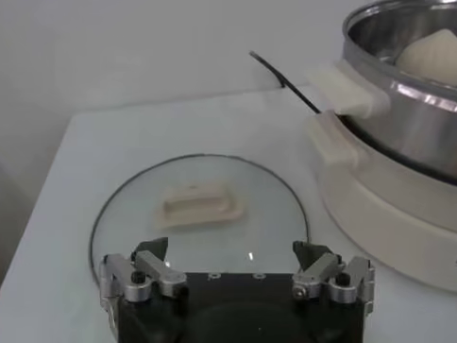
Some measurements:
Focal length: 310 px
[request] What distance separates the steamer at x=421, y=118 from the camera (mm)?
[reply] Somewhere near 251 mm.
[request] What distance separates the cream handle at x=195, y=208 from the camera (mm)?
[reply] Somewhere near 397 mm.
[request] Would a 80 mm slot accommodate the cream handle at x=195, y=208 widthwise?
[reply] Yes
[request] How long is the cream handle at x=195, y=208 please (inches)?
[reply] That's around 3.9 in.
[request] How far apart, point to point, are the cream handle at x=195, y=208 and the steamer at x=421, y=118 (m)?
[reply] I get 0.258 m.
